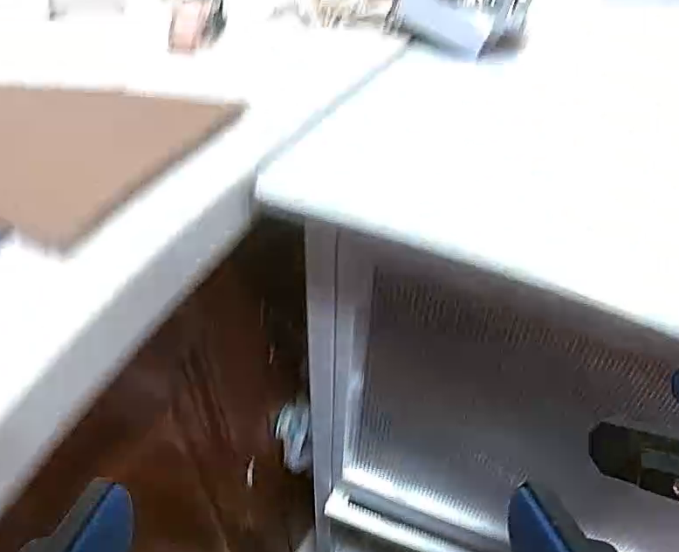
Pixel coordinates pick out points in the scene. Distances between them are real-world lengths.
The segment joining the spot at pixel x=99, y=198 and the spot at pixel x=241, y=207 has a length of 72 millimetres.
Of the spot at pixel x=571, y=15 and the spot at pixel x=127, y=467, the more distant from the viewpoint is the spot at pixel x=571, y=15.
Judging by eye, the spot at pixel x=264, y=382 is 404 millimetres from the camera.
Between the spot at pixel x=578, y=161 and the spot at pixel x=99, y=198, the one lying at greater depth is the spot at pixel x=578, y=161.
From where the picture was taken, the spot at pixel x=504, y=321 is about 273 millimetres away.
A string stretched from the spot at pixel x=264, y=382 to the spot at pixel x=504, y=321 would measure 203 millimetres.
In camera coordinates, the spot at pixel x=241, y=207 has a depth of 272 millimetres.
